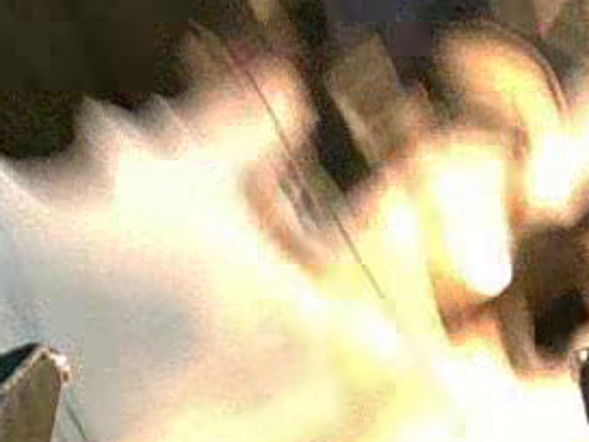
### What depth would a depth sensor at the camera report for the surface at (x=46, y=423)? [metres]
The surface at (x=46, y=423) sits about 0.108m away.

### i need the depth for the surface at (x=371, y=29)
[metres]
0.308m from the camera.

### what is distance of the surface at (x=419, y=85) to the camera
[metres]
Approximately 0.343m.

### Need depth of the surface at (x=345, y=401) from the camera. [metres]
0.939m, roughly.

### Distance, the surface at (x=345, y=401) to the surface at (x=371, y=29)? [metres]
It comes to 0.683m.

